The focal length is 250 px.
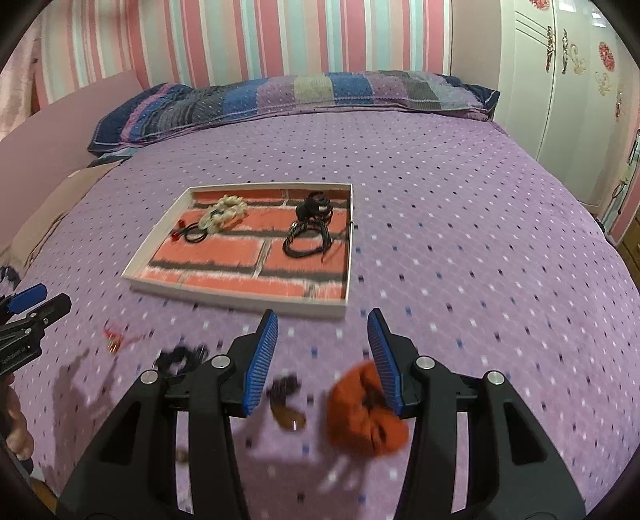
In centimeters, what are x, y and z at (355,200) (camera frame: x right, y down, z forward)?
(6.3, -9.6, 42.3)

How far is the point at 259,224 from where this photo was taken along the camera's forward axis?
1.275 feet

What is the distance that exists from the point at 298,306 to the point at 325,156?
1.366ft

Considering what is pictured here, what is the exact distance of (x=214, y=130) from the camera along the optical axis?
0.858 m

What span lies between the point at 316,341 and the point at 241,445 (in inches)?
5.23

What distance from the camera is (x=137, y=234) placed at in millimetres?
405

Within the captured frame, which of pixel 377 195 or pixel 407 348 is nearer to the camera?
pixel 407 348

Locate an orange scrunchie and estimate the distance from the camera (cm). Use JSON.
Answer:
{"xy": [356, 415], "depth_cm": 15.7}

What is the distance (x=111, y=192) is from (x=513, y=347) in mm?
1035

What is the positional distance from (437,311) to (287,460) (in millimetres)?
222

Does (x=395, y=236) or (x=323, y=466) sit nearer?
(x=323, y=466)

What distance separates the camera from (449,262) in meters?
0.308

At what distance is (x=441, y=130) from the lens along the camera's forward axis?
2.368ft

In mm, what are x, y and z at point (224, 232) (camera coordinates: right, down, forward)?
(-154, -36, 380)

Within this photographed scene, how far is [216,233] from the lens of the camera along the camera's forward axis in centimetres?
38.0

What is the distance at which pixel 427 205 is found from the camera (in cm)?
39.8

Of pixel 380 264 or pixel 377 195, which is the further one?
pixel 377 195

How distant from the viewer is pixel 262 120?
864 mm
